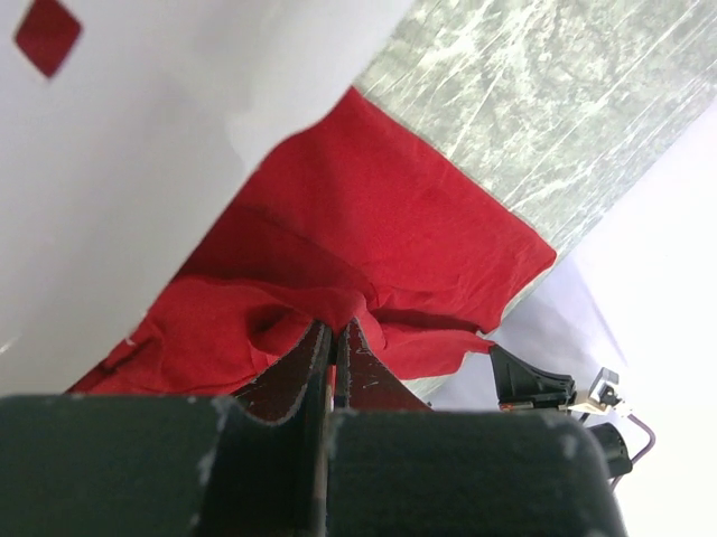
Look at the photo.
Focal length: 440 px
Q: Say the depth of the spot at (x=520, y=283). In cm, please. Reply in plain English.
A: The distance between the lens and the spot at (x=520, y=283) is 59.1 centimetres.
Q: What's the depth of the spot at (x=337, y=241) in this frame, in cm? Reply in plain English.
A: From the lens, the spot at (x=337, y=241) is about 25.1 centimetres away.
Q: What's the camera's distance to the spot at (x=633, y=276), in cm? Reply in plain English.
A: The z-distance from the camera to the spot at (x=633, y=276) is 67.5 centimetres.
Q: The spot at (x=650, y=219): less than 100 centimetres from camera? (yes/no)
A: yes
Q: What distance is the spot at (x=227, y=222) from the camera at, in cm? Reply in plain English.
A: The distance from the camera to the spot at (x=227, y=222) is 19.8 centimetres.
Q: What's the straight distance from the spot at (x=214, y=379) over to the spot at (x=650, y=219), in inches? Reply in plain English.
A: From the spot at (x=214, y=379) to the spot at (x=650, y=219) it is 27.2 inches.
